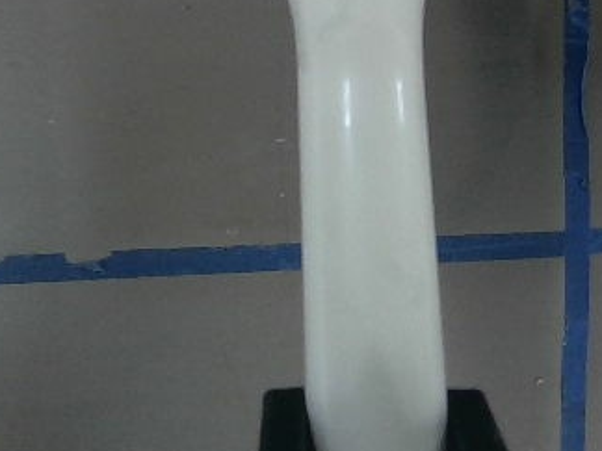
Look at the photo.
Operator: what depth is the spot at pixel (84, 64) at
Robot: Approx. 30.1 centimeters
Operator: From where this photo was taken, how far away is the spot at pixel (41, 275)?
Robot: Approx. 31.2 centimeters
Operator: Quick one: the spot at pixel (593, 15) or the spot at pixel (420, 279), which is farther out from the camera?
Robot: The spot at pixel (593, 15)
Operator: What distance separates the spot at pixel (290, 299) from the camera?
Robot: Approx. 32.4 centimeters
